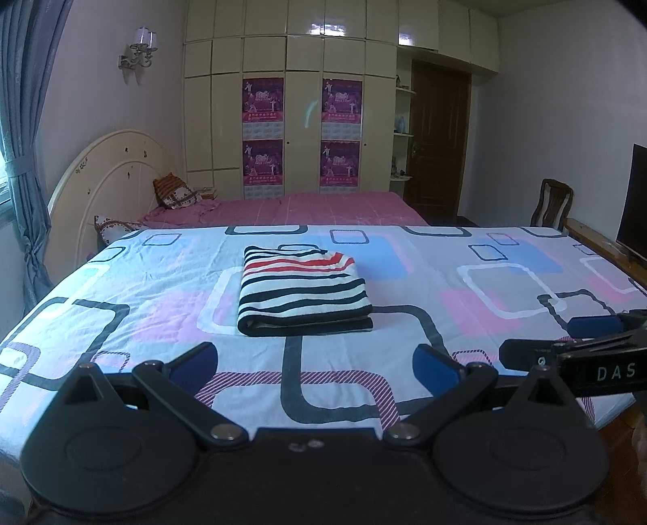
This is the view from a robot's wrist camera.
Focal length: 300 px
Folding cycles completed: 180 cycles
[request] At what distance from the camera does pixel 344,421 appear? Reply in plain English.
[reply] Depth: 0.32 metres.
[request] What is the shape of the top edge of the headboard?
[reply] Curved, like an arch
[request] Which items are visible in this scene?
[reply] Bed, folded striped cloth, pillows, curtain, cabinets, posters, wall lamp, door, chair, gripper arms
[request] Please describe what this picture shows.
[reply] A folded striped cloth item lies on a patterned bed in a bedroom, with black gripper arms in the foreground and cream cabinets along the back wall.
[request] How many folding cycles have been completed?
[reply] A total of 180 cycles have been completed.
